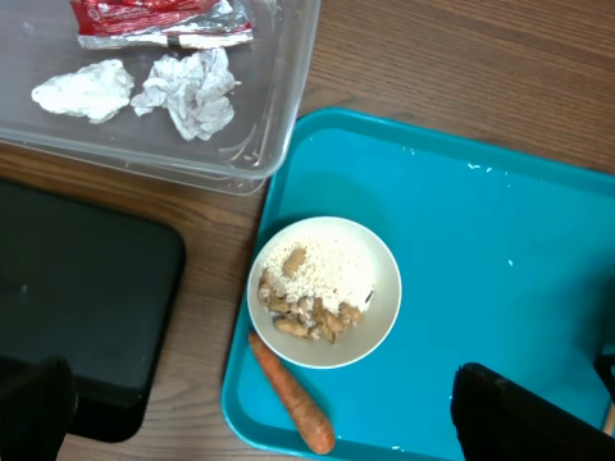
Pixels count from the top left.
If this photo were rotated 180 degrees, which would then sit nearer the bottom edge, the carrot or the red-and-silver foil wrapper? The red-and-silver foil wrapper
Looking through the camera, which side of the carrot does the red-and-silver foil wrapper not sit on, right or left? Right
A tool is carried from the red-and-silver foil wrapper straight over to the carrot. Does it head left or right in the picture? Right
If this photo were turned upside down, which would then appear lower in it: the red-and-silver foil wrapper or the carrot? The red-and-silver foil wrapper
